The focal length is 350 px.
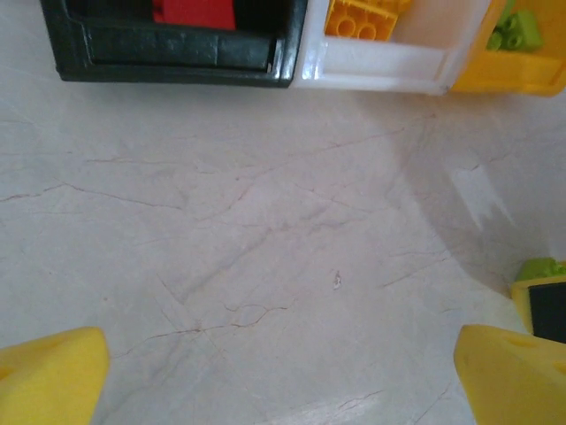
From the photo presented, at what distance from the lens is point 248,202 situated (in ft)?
0.69

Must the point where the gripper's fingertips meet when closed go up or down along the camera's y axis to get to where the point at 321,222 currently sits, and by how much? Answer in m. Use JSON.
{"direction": "up", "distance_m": 0.029}

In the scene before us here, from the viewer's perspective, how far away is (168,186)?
7.73 inches

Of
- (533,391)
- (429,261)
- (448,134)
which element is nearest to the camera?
(533,391)

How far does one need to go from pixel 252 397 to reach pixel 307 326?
1.93 inches

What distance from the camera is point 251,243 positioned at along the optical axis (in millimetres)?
205

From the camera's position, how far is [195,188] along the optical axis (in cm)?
20.1

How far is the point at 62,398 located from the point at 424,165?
0.26 m

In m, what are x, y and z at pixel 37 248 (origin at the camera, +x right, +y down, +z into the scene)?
(-0.118, 0.017, 0.169)

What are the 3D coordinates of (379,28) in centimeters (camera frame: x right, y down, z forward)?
(7.0, -12.6, 23.5)

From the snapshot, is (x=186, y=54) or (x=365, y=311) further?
(x=365, y=311)

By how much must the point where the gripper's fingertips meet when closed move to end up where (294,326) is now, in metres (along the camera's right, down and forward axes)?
(0.009, 0.031, 0.111)

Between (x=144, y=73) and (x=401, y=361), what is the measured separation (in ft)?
0.74

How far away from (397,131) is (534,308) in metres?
0.15

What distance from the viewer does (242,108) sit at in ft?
0.73

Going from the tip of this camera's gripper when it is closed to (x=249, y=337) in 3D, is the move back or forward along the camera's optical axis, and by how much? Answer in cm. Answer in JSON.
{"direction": "forward", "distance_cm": 10.1}

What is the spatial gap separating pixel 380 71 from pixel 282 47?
0.228 ft

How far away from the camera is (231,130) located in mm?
216

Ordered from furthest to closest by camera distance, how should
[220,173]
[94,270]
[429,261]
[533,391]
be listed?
[429,261]
[220,173]
[94,270]
[533,391]

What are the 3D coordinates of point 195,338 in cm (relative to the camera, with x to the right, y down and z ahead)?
(-4.4, 6.7, 18.4)

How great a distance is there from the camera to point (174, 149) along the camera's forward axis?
0.20 metres

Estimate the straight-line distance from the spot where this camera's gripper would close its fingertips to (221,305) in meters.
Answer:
0.11

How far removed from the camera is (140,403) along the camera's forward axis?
17.0 cm

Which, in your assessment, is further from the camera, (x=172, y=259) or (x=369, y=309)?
(x=369, y=309)

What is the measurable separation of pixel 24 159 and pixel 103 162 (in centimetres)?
3.7

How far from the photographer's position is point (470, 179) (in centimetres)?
27.5
